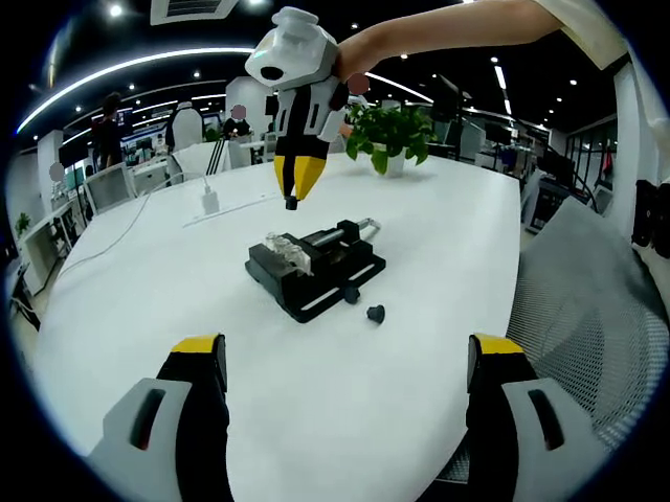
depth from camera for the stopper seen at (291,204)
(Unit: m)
I'd estimate 0.230 m.
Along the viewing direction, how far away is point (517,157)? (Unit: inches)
That's 135.5 in.
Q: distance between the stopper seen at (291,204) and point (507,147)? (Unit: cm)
Straight line: 534.1 cm.
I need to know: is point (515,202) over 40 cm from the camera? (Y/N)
Y.
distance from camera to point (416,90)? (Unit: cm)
That's 449.0 cm.
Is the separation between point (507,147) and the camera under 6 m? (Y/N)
Y.
